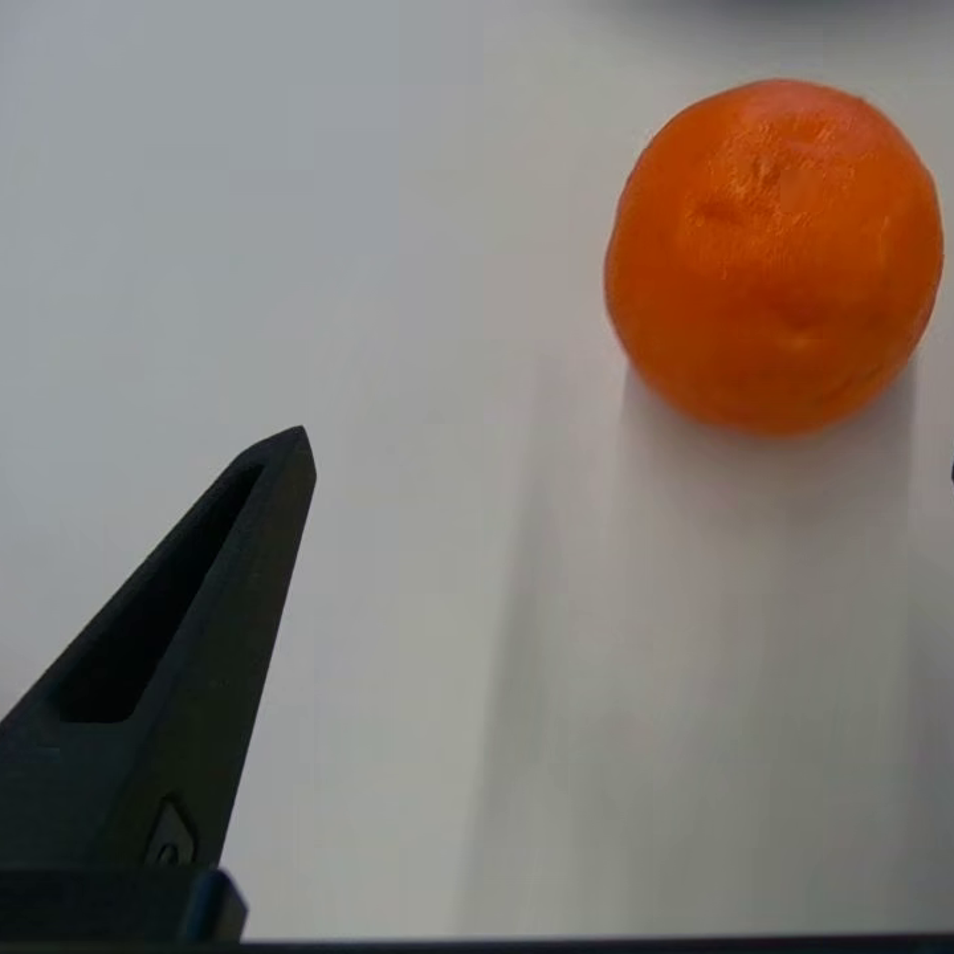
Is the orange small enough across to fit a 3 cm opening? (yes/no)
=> No
